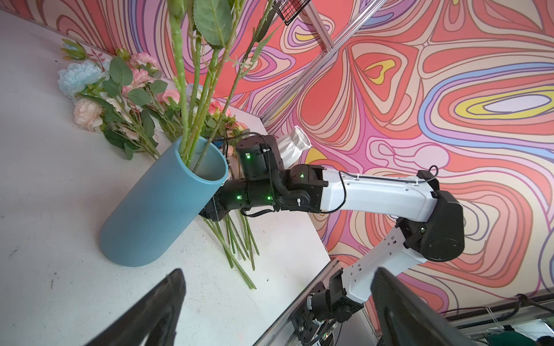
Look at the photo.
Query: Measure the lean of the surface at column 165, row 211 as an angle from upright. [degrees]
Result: Approximately 4°.
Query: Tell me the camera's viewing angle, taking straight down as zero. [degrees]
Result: Approximately 63°.
